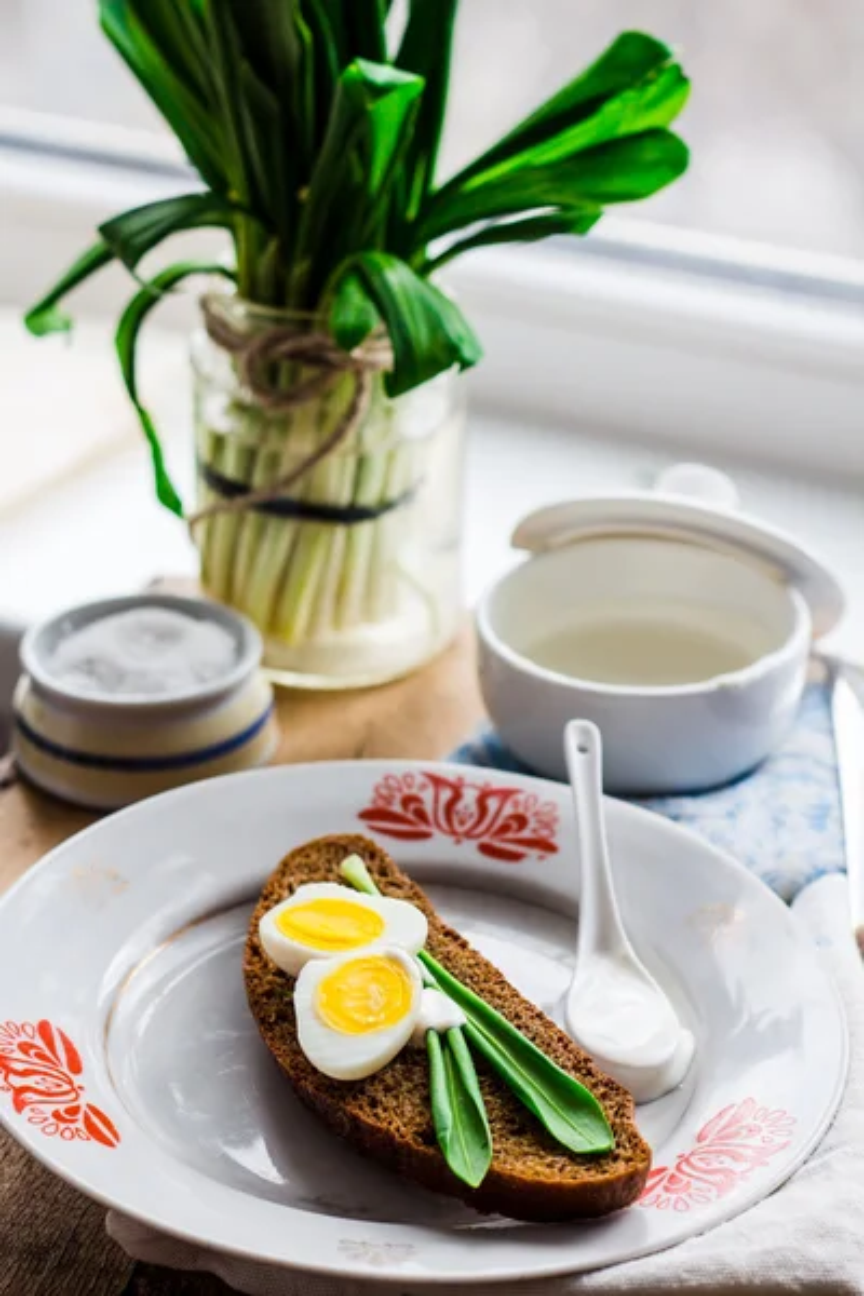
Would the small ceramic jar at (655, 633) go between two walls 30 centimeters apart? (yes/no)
Yes.
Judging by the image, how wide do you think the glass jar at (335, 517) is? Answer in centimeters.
Around 10.7 centimeters.
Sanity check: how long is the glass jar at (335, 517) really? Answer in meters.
Around 0.154 meters.
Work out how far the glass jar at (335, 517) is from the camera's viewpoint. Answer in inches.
Around 38.4 inches.
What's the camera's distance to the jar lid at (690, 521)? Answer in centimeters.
Around 96.1 centimeters.
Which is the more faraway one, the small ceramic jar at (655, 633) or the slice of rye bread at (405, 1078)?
The small ceramic jar.
